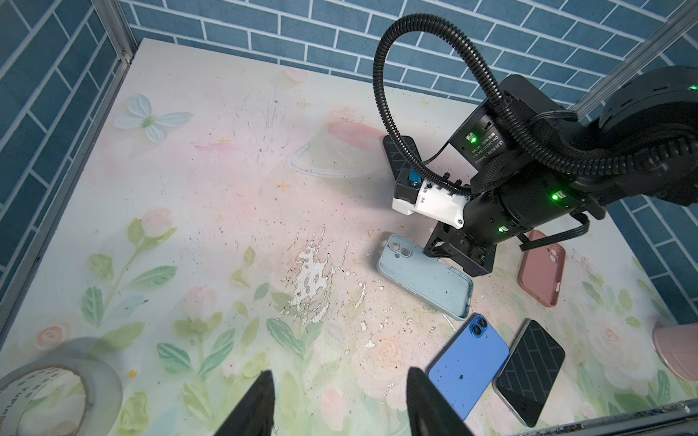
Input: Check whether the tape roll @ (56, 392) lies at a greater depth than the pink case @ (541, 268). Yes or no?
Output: No
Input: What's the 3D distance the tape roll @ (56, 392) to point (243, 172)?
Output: About 33 centimeters
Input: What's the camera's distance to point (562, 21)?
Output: About 55 centimeters
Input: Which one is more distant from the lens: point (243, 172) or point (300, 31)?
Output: Point (300, 31)
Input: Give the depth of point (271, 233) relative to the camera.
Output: About 39 centimeters
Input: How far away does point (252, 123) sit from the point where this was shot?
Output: About 48 centimeters
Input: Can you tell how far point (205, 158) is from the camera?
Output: About 42 centimeters
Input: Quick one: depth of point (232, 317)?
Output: About 33 centimeters
